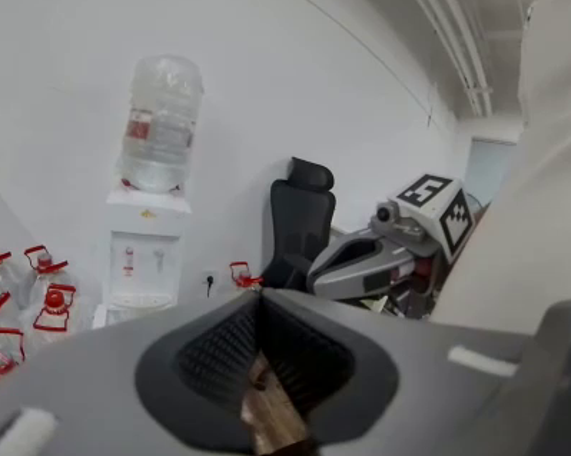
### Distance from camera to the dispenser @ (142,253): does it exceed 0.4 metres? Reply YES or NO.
YES.

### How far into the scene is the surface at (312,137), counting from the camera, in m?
1.275

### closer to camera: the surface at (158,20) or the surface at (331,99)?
surface at (158,20)

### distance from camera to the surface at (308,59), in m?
1.070

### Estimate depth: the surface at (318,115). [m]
1.245

